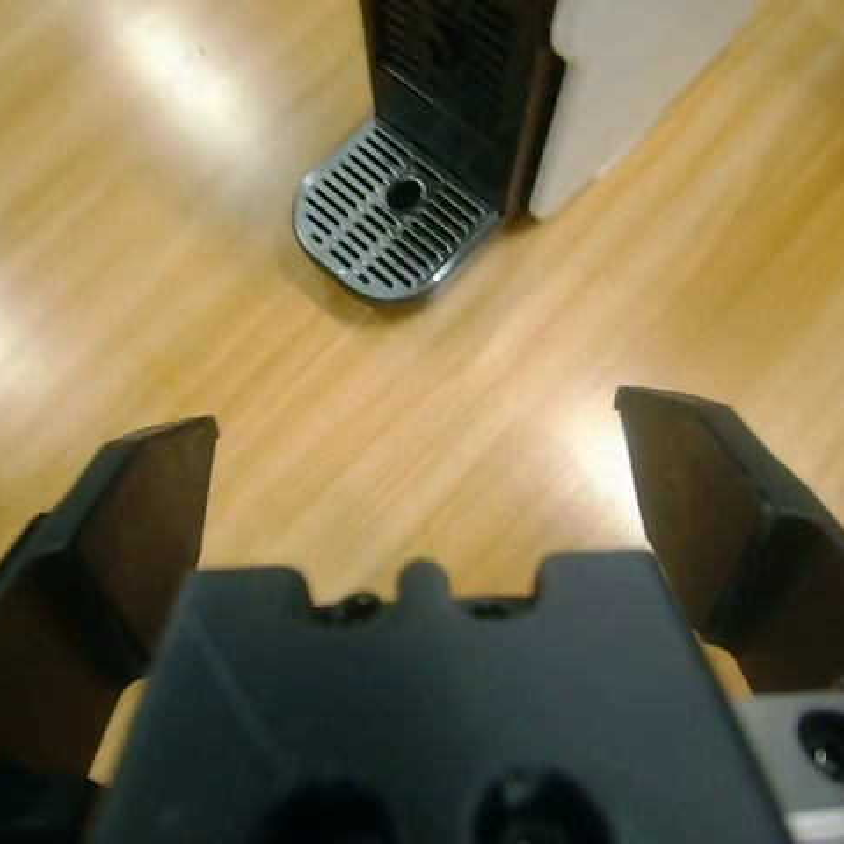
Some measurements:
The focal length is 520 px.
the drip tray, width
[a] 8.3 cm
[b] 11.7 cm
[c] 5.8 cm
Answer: a
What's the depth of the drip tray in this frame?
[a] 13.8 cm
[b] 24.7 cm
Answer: b
